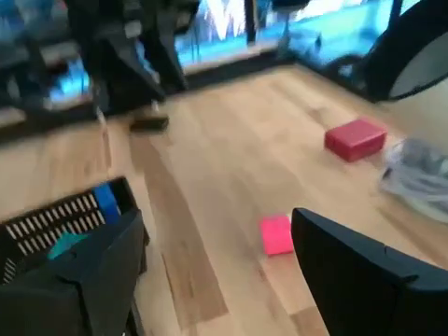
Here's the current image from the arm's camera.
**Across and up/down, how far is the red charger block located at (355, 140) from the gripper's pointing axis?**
right 17.9 centimeters; down 3.9 centimeters

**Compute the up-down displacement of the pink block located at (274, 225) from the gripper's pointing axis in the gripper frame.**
down 9.6 centimeters

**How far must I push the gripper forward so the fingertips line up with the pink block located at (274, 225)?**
around 15.3 centimeters

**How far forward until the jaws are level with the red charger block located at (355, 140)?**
around 25.1 centimeters

